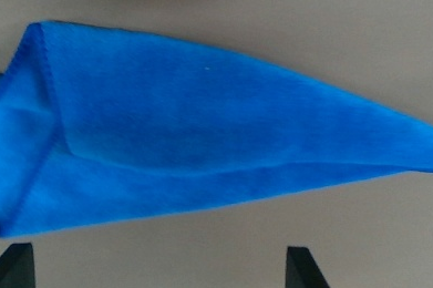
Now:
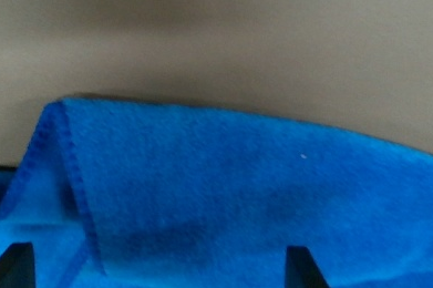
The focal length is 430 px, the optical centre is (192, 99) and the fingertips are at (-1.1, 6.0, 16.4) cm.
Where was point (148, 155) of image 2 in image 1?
[97, 60]
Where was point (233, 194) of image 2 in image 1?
[157, 93]
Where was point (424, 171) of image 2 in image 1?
[293, 83]
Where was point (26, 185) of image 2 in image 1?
[13, 77]
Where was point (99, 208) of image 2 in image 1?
[62, 94]
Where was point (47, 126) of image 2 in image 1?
[28, 41]
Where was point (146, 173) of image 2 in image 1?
[95, 71]
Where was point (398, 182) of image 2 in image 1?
[274, 90]
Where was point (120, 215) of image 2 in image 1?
[76, 99]
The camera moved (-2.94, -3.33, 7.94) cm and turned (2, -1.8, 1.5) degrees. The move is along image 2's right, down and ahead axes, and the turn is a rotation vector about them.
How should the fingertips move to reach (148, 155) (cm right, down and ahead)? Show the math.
Match in image 1: (97, 60)
Lens distortion: small
With the camera's turn undone = (97, 60) rotated by (-2, 1.8, -1.5) degrees = (111, 78)
Disparity in y = 78 - 155 = -77 px
Pixels from centre = 78 - 99 = -21 px
Depth = (focal length · move down - pixels from centre · move ahead) / disparity = (430 · (-3.33) - (-21) · 7.94) / (-77) = (-1431.9 - (-166.74)) / (-77) = -1265.16 / (-77) = 16.4 cm
Right of the camera = (x - centre x) · depth / focal length = (148 - 192) · 16.4 / 430 = -1.7 cm
Down from the camera = (y - centre y) · depth / focal length = (155 - 99) · 16.4 / 430 = 2.1 cm
From the fingertips = (right, down, depth) - fingertips = (-1.7, 2.1, 16.4) - (-1.1, 6.0, 16.4) = (-0.6, -3.9, 0.0) cm
Is that point where the fingertips would close? no
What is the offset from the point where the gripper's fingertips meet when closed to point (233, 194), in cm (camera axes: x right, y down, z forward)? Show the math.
Match in image 1: (157, 93)
Lens distortion: small
With the camera's turn undone = (157, 93) rotated by (-2, 1.8, -1.5) degrees = (171, 109)
Disparity in y = 109 - 194 = -85 px
Pixels from centre = 109 - 99 = 10 px
Depth = (focal length · move down - pixels from centre · move ahead) / disparity = (430 · (-3.33) - 10 · 7.94) / (-85) = (-1431.9 - 79.4) / (-85) = -1511.3 / (-85) = 17.8 cm
Right of the camera = (x - centre x) · depth / focal length = (233 - 192) · 17.8 / 430 = 1.7 cm
Down from the camera = (y - centre y) · depth / focal length = (194 - 99) · 17.8 / 430 = 3.9 cm
From the fingertips = (right, down, depth) - fingertips = (1.7, 3.9, 17.8) - (-1.1, 6.0, 16.4) = (2.8, -2.1, 1.4) cm
Is that point where the fingertips would close? no
